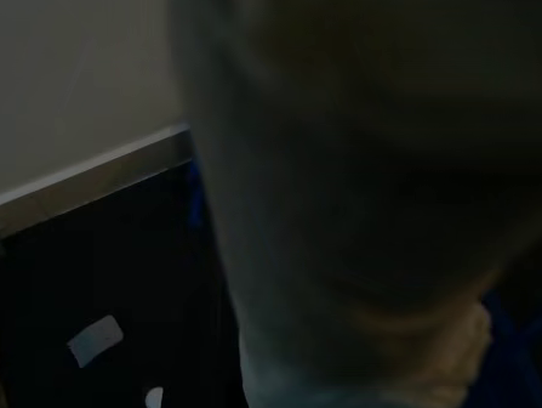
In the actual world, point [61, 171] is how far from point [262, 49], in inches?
~27.7 in
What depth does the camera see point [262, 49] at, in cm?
~9.3 cm
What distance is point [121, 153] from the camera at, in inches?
~29.6 in
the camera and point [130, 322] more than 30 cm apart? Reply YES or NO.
YES
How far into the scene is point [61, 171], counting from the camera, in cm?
~72.5 cm
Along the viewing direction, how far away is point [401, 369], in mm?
~96 mm
